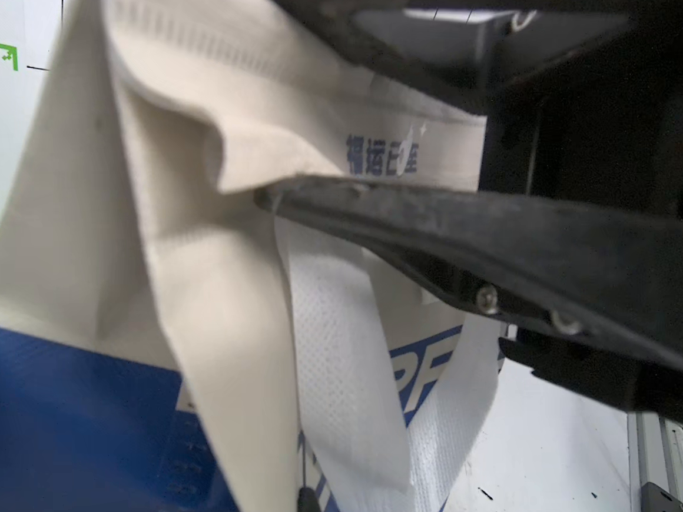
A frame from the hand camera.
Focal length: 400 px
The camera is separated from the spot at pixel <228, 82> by six centimetres.
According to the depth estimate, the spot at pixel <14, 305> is seven centimetres from the camera.
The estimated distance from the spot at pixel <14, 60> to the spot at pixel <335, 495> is thirty-four centimetres.
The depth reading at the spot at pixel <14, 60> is twenty-six centimetres.
